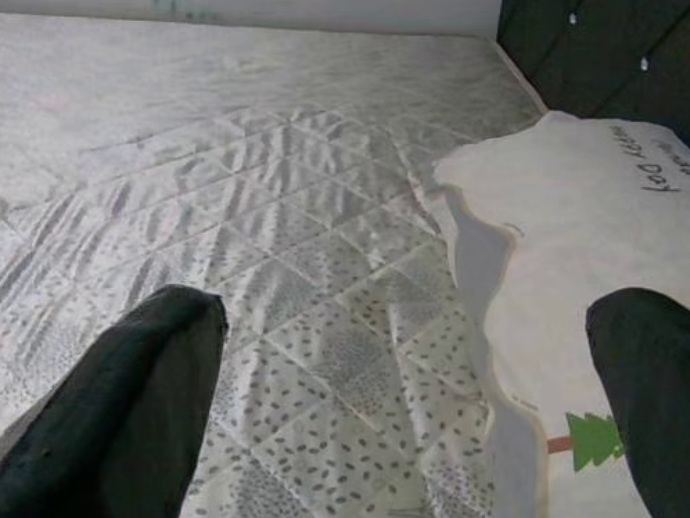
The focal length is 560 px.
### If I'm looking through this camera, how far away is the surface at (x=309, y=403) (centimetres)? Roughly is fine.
Looks like 50 cm.

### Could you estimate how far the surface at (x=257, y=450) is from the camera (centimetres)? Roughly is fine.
The camera is 46 cm from the surface at (x=257, y=450).

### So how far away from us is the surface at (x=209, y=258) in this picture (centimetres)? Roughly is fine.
The surface at (x=209, y=258) sits about 66 cm away.

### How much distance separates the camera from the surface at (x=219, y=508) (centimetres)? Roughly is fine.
That's 42 cm.

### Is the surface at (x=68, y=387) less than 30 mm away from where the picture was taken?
No.

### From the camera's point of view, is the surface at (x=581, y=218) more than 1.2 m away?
No.

